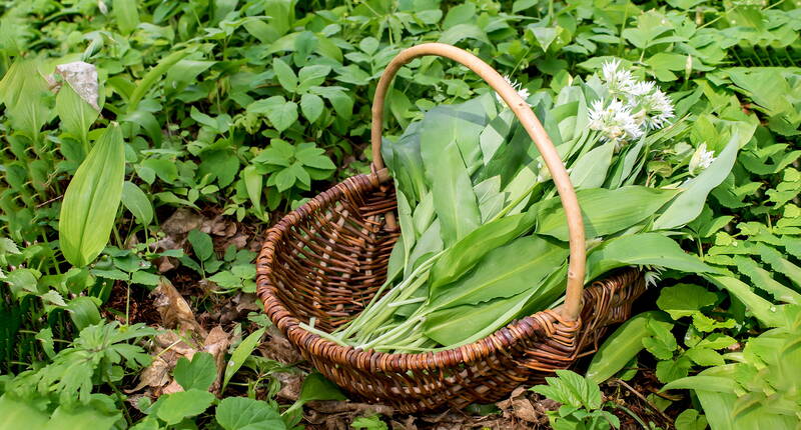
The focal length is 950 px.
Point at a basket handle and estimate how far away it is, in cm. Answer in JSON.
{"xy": [529, 127], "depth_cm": 63.8}
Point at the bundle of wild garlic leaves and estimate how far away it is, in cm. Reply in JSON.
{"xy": [521, 214], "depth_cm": 68.5}
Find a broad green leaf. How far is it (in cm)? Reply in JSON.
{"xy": [93, 200], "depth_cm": 73.5}
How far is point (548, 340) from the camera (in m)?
0.644
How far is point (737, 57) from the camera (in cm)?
94.0
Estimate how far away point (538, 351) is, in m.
0.649
